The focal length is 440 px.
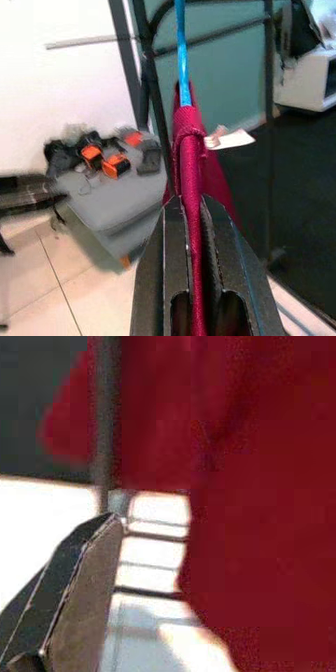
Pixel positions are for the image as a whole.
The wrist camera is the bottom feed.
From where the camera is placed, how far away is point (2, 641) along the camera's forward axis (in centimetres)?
7.4

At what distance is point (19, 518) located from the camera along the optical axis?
0.889m

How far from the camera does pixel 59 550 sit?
91 mm

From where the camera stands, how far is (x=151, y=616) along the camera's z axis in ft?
2.622

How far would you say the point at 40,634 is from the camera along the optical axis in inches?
2.88

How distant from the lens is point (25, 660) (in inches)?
2.79

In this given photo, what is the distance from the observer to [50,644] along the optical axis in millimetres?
73

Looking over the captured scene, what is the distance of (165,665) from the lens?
2.473 feet
